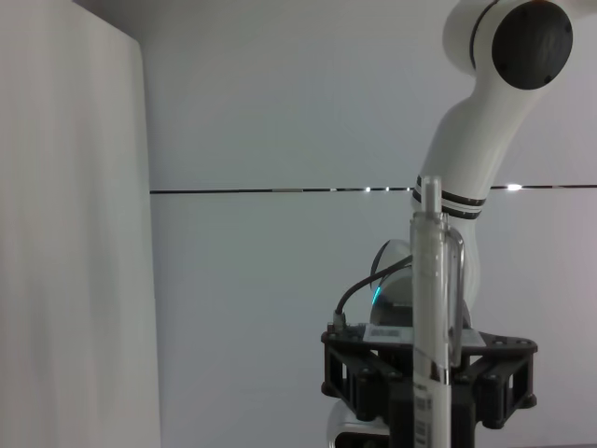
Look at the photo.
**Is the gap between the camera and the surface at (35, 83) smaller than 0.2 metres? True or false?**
false

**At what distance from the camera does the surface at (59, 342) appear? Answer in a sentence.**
The distance between the lens and the surface at (59, 342) is 41.1 centimetres.

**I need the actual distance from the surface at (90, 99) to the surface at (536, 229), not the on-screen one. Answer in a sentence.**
From the surface at (90, 99) to the surface at (536, 229) it is 65.0 centimetres.

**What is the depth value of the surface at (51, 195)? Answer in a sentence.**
The distance between the lens and the surface at (51, 195) is 39.8 centimetres.

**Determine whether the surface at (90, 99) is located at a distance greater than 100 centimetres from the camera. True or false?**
false

